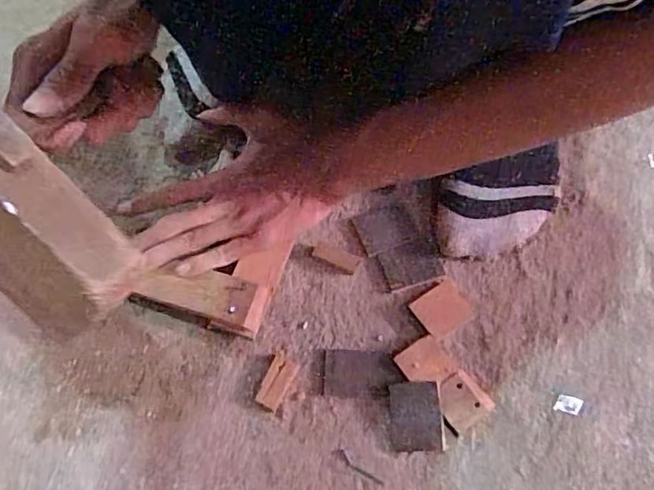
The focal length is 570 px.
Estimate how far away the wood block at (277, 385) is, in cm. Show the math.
Edges: (290, 359), (264, 408)
Actual span ~ 4.1 cm
Apparent span = sqrt((290 - 264)**2 + (408 - 359)**2) = 55 px
Distance = focal length * actual span / apparent span = 570 * 4.1 / 55 = 42.5 cm
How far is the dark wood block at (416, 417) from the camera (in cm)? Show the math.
Edges: (416, 381), (416, 451)
Actual span ~ 5.0 cm
Apparent span = 451 - 381 = 70 px
Distance = focal length * actual span / apparent span = 570 * 5.0 / 70 = 40.7 cm
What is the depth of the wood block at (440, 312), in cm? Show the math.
Edges: (422, 325), (463, 294)
Actual span ~ 4.0 cm
Apparent span = sqrt((463 - 422)**2 + (325 - 294)**2) = 51 px
Distance = focal length * actual span / apparent span = 570 * 4.0 / 51 = 44.7 cm
